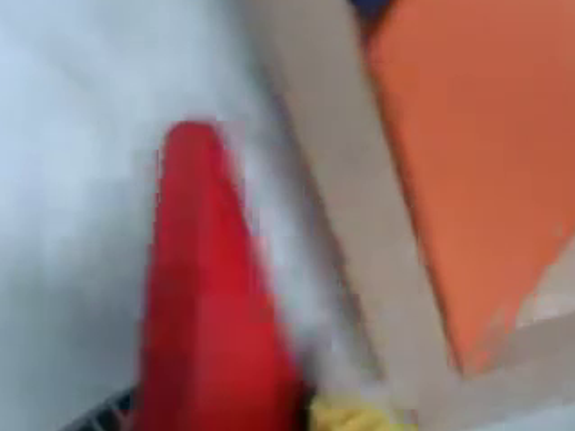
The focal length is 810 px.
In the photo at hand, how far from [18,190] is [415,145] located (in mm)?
52

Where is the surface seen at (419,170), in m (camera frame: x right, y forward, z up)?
(0.017, 0.106, 0.006)

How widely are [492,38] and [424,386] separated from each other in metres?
0.054

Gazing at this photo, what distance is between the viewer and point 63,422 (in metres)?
0.125

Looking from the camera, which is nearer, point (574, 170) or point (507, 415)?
point (574, 170)

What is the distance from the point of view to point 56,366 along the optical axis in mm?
119

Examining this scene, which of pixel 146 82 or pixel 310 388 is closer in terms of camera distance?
pixel 146 82

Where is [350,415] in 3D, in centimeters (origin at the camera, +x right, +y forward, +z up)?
(0.9, 11.7, -2.9)

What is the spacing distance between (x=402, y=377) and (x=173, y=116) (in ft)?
0.176

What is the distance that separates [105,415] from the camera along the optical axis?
0.113m

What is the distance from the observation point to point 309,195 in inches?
4.30

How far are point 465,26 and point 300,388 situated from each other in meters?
0.058

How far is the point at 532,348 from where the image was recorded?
0.406 feet

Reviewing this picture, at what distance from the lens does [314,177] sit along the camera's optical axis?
0.351 ft

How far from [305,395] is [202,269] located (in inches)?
1.48

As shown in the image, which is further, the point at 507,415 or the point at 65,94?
the point at 507,415

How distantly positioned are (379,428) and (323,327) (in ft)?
0.053

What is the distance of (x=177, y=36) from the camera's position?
0.098 m

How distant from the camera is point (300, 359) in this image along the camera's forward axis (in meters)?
0.122

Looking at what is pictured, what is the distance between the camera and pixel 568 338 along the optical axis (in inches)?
4.85

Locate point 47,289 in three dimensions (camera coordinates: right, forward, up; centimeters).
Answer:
(-3.4, 11.3, -1.0)
